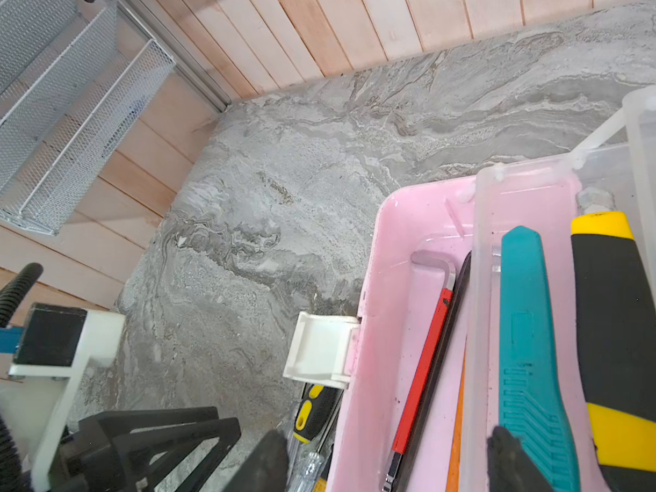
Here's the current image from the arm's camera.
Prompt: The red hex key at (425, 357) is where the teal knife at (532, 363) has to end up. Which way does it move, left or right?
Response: left

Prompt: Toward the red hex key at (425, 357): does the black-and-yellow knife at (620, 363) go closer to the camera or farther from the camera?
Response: farther

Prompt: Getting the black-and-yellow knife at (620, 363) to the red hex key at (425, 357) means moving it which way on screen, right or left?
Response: left

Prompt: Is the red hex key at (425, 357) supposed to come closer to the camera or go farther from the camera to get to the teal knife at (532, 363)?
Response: closer

